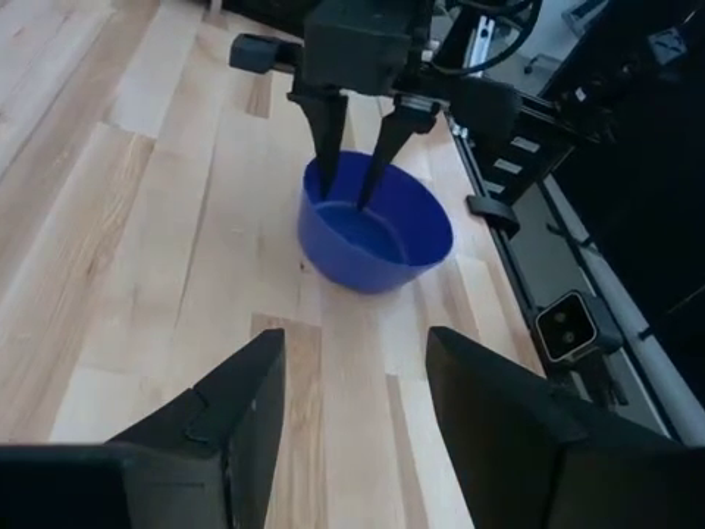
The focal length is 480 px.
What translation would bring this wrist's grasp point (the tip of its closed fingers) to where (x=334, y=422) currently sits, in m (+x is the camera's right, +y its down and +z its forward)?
(-0.013, 0.070, 0.161)

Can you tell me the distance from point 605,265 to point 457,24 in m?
2.298

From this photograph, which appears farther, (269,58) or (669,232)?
(669,232)

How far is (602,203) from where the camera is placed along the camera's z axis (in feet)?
8.855

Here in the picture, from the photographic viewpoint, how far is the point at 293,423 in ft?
0.851

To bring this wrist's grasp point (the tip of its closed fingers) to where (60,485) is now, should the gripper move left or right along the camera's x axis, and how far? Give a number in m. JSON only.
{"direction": "left", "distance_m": 0.024}

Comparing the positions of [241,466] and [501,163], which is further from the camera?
[501,163]

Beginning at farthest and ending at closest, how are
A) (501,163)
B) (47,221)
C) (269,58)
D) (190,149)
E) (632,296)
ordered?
(632,296) > (501,163) > (190,149) > (269,58) > (47,221)

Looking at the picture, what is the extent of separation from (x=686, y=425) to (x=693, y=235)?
32.07 inches

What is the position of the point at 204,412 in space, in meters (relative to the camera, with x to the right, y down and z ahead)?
(-0.021, 0.021, 0.065)

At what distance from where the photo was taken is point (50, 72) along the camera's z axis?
0.367 metres

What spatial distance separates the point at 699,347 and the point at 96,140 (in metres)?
2.429

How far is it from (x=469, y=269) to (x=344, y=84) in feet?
0.767

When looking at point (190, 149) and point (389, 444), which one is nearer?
point (389, 444)

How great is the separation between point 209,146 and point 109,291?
0.570 feet

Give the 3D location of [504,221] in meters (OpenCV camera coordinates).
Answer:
(0.157, -0.045, 0.507)

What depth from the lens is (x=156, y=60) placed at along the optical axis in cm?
44.3

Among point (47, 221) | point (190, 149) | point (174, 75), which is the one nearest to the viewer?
point (47, 221)

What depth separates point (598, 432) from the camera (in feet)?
0.207

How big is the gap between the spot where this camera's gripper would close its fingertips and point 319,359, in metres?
0.192

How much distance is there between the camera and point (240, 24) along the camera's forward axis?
575 millimetres

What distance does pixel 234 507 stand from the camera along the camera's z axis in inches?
2.41

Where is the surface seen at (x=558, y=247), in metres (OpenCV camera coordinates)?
(1.079, -0.088, 2.582)

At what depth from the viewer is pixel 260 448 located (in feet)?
0.249

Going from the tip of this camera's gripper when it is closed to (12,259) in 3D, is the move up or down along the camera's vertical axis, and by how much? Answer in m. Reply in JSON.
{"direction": "up", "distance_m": 0.023}

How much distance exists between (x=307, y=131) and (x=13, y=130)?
0.252 meters

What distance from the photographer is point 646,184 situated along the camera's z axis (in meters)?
2.451
